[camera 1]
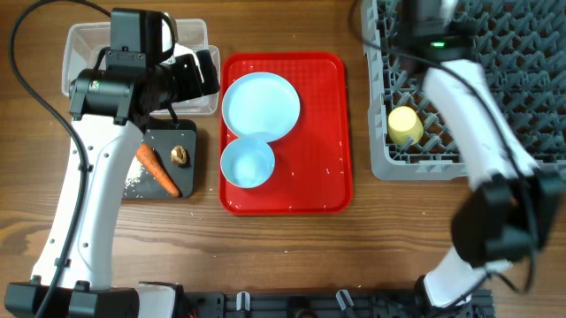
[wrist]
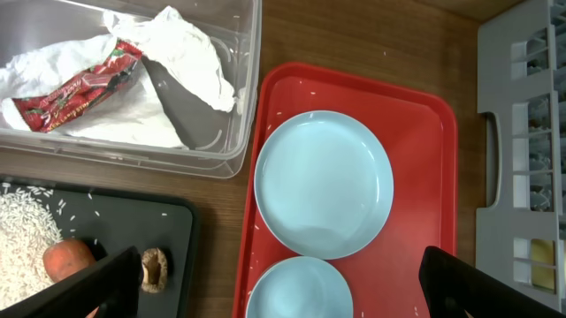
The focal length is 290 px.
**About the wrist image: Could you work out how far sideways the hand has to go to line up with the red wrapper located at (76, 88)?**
205 mm to the left

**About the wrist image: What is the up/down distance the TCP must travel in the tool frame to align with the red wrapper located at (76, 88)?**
12 mm up

